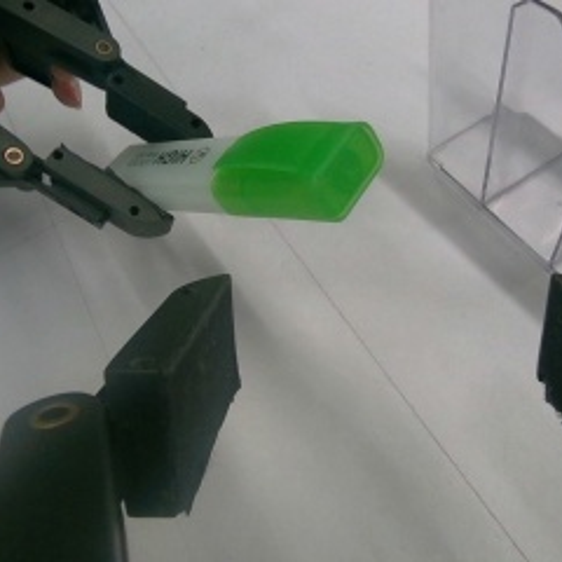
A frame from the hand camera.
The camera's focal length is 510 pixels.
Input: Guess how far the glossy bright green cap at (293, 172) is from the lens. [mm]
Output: About 114 mm.
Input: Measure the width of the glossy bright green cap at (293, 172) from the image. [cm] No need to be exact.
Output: About 2 cm.
